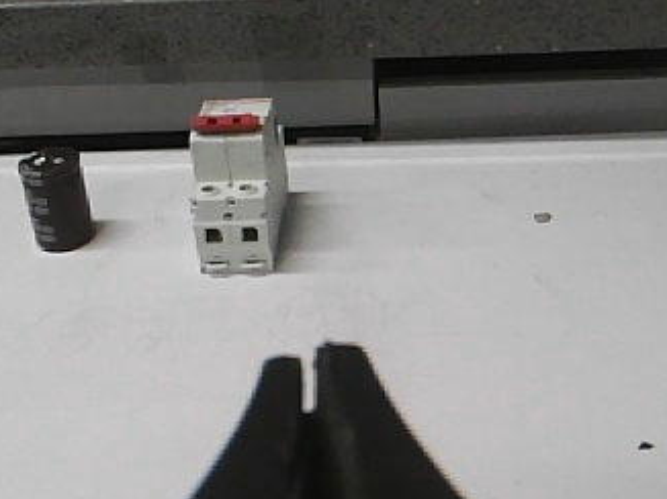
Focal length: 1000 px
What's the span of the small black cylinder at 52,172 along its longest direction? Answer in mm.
51
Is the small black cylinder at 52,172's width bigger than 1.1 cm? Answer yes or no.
yes
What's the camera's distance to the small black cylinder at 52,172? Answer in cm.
48.8
